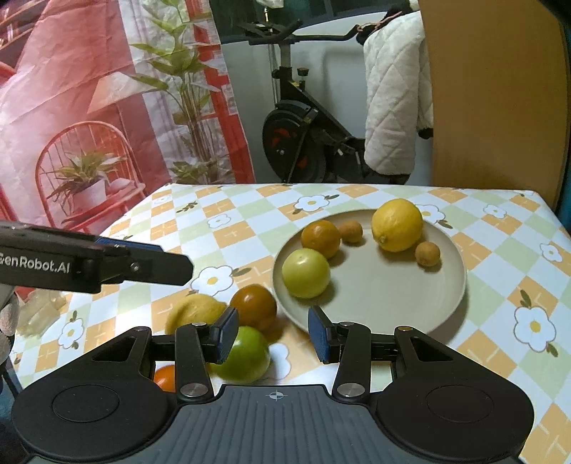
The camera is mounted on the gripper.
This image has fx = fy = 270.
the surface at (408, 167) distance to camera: 0.713 m
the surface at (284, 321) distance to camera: 0.246 m
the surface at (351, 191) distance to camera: 0.428 m
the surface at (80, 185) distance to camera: 0.778 m
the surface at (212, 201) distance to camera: 0.512 m
